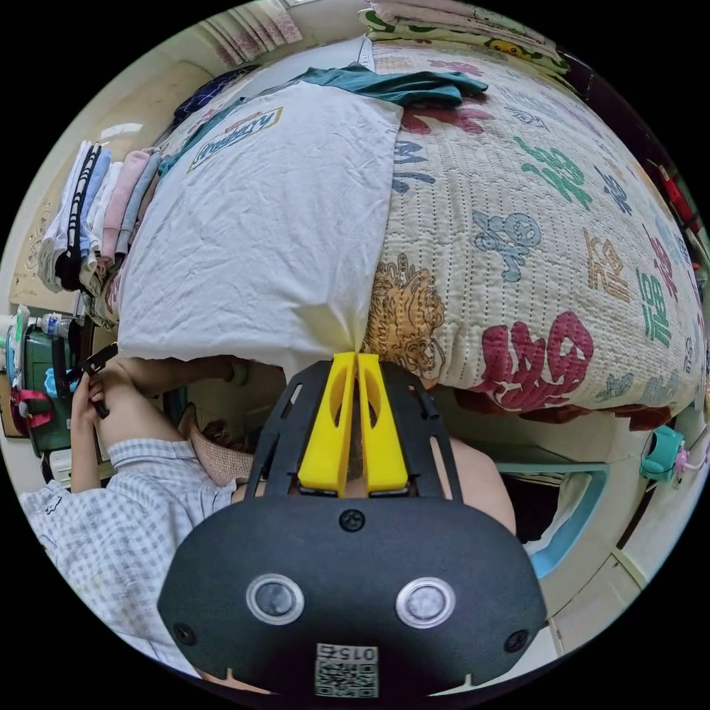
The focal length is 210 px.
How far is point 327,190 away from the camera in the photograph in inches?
5.62

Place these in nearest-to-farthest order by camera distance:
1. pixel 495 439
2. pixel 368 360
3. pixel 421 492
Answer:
1. pixel 421 492
2. pixel 368 360
3. pixel 495 439

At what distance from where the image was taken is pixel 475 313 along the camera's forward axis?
14.0 cm

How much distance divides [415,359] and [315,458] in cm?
11.9

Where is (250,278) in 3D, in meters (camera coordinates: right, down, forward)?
(-0.085, -0.068, 0.155)

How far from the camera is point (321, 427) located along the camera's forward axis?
7.6cm

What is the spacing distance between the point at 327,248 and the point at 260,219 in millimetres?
81

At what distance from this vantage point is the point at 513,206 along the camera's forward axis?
0.390 feet

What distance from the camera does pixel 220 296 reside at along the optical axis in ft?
0.53

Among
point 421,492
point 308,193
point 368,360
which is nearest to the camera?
point 421,492

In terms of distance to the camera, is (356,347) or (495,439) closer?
(356,347)

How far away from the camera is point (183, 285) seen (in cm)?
17.7

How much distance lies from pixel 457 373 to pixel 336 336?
0.10 m

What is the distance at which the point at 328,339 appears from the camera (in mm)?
154

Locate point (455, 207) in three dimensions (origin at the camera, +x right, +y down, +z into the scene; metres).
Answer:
(0.084, -0.124, 0.131)

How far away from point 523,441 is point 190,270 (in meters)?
0.89

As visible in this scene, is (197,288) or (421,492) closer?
(421,492)

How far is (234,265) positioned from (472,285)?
0.20 m

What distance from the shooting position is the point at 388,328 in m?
0.16

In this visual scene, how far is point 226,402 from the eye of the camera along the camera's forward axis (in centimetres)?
74.6

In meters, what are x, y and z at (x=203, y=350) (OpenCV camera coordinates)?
(-0.147, -0.009, 0.174)

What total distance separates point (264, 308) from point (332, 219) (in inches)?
3.47

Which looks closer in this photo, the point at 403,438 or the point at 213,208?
the point at 403,438
